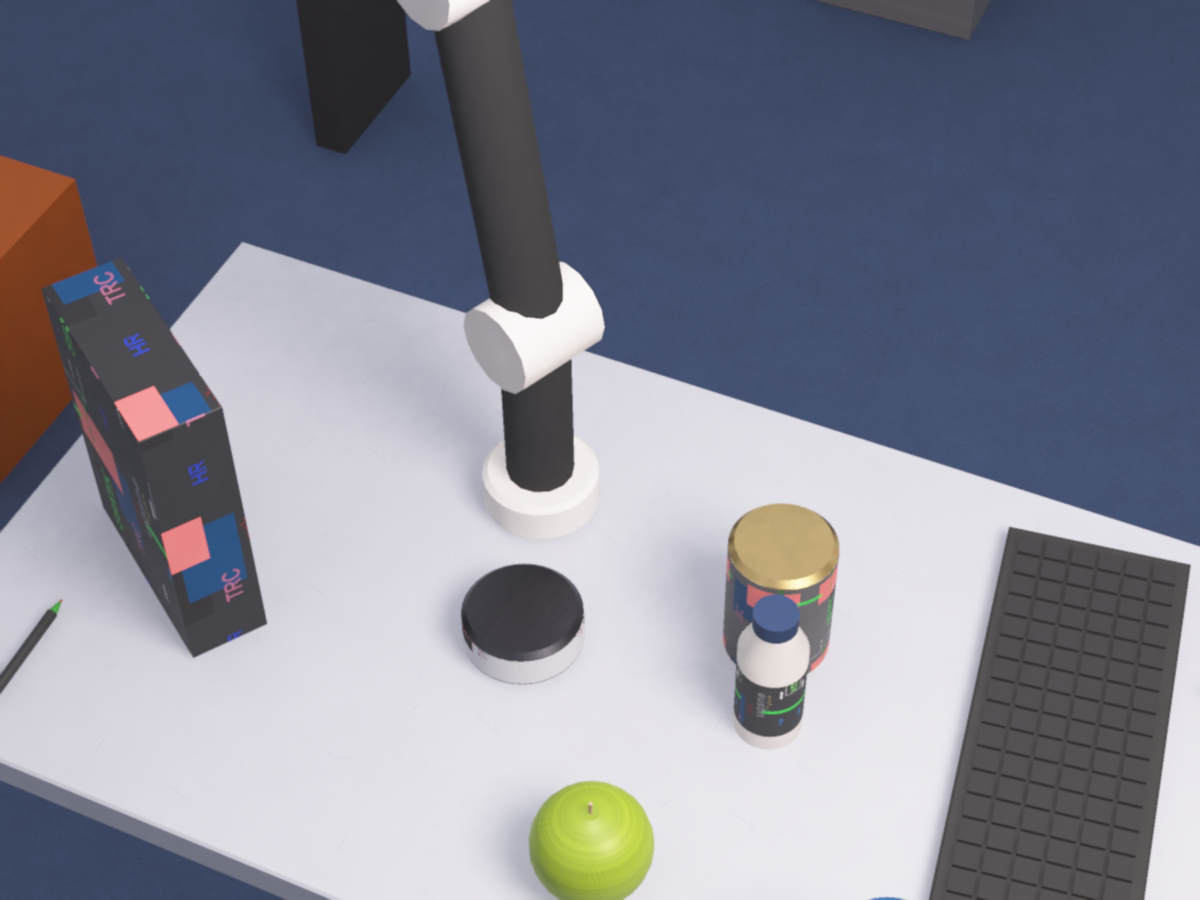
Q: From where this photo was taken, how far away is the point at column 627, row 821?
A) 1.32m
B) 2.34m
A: A)
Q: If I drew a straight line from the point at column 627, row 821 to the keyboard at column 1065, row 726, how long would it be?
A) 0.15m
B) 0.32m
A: B)
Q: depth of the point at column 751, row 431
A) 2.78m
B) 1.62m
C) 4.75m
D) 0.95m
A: B)
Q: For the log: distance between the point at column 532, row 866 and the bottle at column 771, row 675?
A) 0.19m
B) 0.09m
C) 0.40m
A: A)
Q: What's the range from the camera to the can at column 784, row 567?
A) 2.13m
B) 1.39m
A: B)
